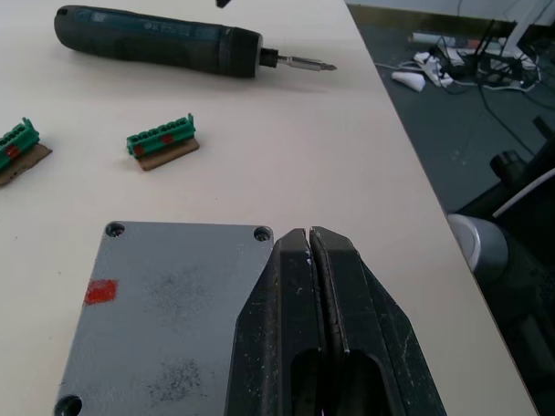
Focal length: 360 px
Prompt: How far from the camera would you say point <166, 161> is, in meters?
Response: It's about 0.223 m away.

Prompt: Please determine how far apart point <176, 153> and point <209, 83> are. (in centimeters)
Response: Looks like 8.1 cm.

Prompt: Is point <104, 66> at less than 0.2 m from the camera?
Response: Nope.

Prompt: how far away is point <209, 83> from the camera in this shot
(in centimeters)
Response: Close to 27.7 cm.

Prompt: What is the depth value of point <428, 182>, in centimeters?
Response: Depth: 23.4 cm.

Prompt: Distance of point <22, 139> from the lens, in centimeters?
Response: Roughly 20.8 cm.

